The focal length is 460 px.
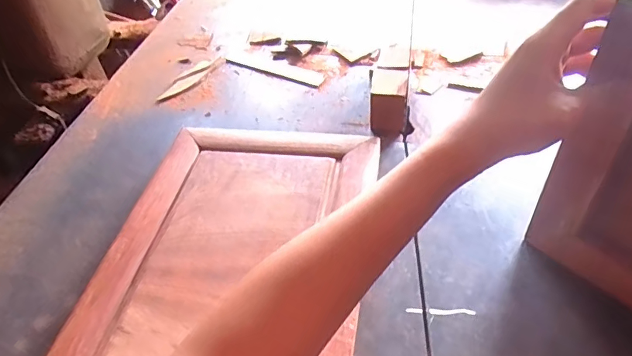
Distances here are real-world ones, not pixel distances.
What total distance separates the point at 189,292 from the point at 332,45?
1.560 feet

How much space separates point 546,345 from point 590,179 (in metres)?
0.137

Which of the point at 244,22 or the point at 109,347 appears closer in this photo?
the point at 109,347

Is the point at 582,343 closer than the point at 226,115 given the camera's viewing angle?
Yes

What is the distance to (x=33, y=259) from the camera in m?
0.469

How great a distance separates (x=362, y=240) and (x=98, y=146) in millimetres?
430

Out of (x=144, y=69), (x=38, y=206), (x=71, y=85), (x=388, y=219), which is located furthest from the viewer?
(x=71, y=85)

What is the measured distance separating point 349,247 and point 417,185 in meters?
0.063

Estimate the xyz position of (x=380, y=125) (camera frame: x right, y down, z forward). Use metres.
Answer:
(0.079, -0.065, 0.562)

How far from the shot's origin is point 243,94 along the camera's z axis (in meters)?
0.656

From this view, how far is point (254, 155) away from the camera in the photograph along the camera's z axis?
0.516 meters

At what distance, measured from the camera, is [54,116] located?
763mm

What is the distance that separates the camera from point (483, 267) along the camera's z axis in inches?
16.75

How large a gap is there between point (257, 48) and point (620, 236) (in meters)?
0.564

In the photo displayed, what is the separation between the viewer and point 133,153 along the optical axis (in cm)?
57.6

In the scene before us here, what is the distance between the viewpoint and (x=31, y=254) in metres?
0.474

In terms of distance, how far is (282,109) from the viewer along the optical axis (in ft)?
2.043

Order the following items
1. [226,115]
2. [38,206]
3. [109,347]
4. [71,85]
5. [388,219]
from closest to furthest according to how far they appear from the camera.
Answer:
[388,219]
[109,347]
[38,206]
[226,115]
[71,85]

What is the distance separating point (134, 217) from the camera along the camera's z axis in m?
0.464

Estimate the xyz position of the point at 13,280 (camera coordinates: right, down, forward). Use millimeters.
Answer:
(-293, 100, 447)

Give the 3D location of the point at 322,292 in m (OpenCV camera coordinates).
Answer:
(0.004, 0.074, 0.298)

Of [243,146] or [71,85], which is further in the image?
[71,85]

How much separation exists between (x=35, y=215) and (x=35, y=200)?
2.6cm
